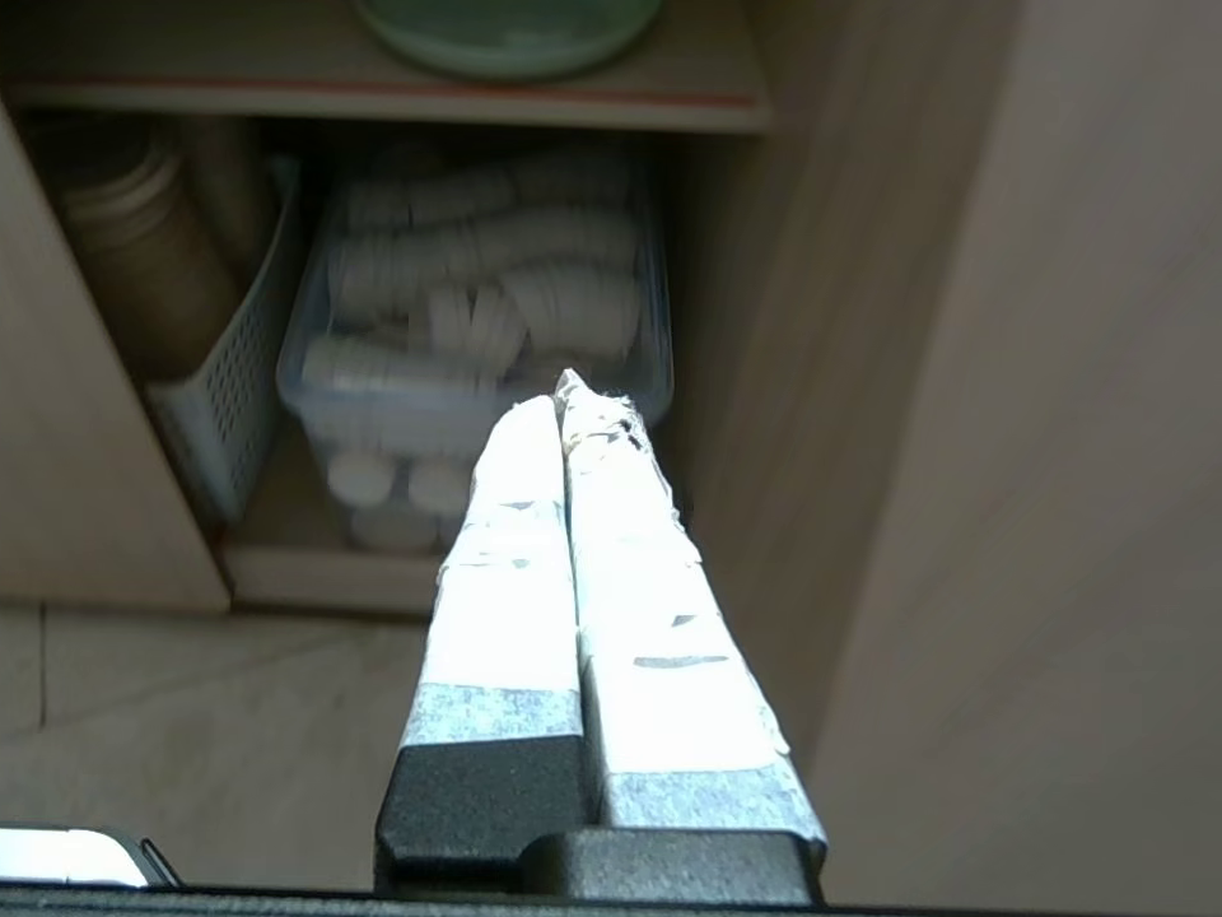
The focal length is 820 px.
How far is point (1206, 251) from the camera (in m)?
0.195
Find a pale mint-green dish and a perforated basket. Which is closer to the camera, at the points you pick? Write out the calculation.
Pale mint-green dish: pixel (486, 40), depth ~ 52.3 cm
Perforated basket: pixel (215, 412), depth ~ 70.3 cm
Comparison: 52.3 < 70.3
Answer: pale mint-green dish
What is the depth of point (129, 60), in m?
0.534
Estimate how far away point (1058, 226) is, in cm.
23.7
